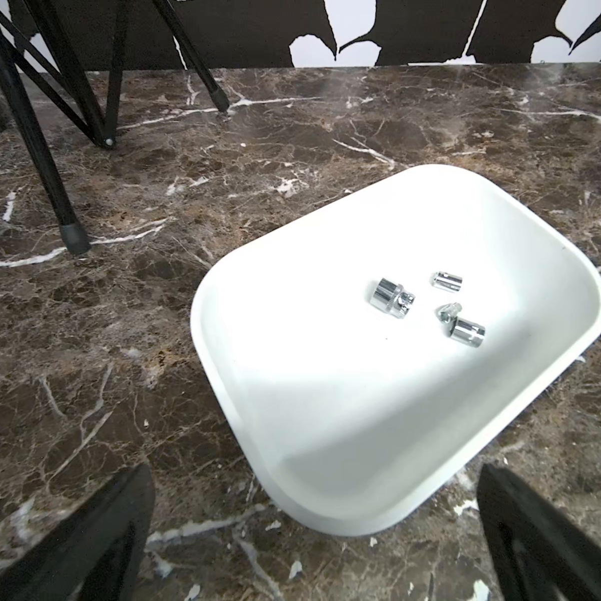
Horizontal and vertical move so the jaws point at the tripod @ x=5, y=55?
8.0 inches to the left and 4.6 inches up

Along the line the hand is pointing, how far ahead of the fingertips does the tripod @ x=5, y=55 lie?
about 7.8 inches

